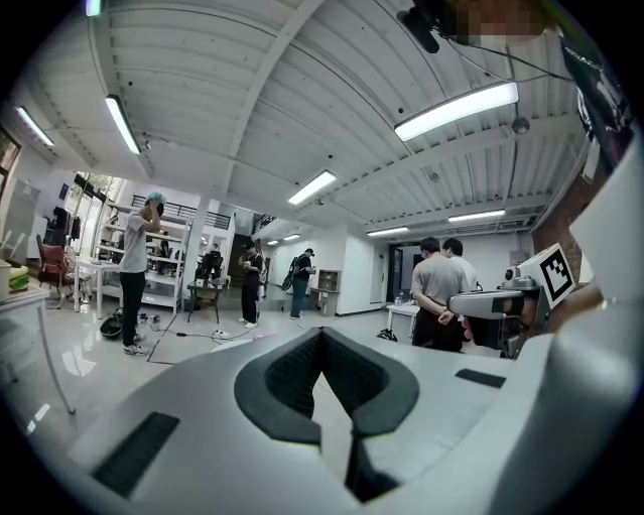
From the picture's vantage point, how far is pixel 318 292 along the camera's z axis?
4.47 metres

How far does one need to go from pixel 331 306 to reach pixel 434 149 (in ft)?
13.18

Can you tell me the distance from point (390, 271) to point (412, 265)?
1103 millimetres

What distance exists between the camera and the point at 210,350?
147.3cm

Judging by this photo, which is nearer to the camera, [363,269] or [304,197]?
[304,197]

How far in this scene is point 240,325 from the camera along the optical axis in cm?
250.2

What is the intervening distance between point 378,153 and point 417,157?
0.56 meters

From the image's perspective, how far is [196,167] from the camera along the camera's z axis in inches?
88.95

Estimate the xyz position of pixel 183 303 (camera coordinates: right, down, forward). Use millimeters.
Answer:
(-2860, 983, 2424)

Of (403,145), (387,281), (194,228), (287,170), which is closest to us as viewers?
(403,145)

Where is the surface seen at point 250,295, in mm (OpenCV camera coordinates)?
(-1344, 727, 2654)

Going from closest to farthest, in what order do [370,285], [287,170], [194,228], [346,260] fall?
[287,170]
[194,228]
[346,260]
[370,285]

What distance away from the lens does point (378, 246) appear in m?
5.40

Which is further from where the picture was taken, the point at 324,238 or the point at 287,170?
the point at 324,238

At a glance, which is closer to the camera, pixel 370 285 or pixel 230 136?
pixel 230 136

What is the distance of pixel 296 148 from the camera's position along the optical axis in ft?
6.35

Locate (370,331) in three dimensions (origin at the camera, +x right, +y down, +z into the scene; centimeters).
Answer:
(107.6, 163.9, 311.2)

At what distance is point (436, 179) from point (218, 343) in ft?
13.95

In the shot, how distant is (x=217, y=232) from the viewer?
22.123 feet

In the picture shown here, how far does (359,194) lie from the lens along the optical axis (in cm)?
303.5

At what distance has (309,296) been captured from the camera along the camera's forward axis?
459.1cm

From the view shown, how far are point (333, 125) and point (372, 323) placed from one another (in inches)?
164.84

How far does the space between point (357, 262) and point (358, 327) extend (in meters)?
1.97
